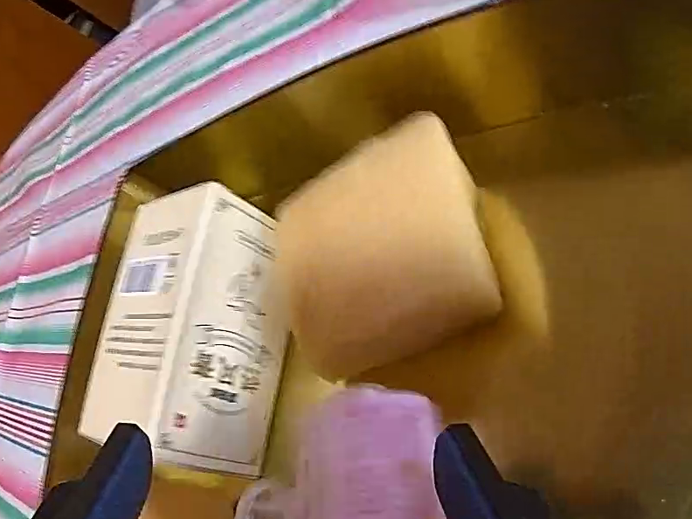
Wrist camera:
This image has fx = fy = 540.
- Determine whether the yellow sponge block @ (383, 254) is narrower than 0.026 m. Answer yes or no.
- no
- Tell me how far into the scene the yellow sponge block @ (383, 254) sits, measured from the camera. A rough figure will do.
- 6 in
